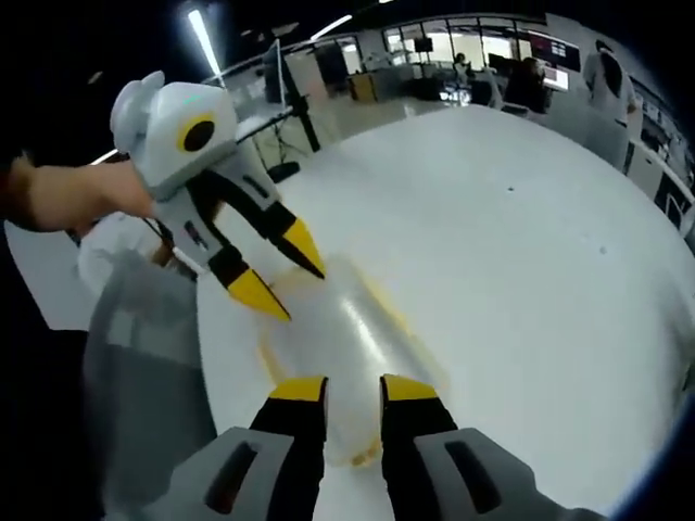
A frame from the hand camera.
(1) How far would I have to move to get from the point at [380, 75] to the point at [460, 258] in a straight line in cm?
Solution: distance from the point at [380, 75] to the point at [460, 258] is roughly 497.7 centimetres
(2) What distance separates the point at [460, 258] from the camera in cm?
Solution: In this image, the depth of the point at [460, 258] is roughly 27.4 centimetres.
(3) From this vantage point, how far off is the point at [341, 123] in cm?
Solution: The image puts the point at [341, 123] at a depth of 328.4 centimetres.
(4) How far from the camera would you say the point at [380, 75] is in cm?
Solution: Seen from the camera, the point at [380, 75] lies at a depth of 339.2 centimetres.
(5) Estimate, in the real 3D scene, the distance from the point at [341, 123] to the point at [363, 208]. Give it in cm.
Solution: The point at [341, 123] and the point at [363, 208] sit about 371.0 centimetres from each other.
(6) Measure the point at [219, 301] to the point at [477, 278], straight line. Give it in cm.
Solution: The real-world distance between the point at [219, 301] and the point at [477, 278] is approximately 38.0 centimetres.
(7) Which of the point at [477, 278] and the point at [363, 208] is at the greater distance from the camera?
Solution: When the point at [477, 278] and the point at [363, 208] are compared by camera distance, the farther is the point at [363, 208].
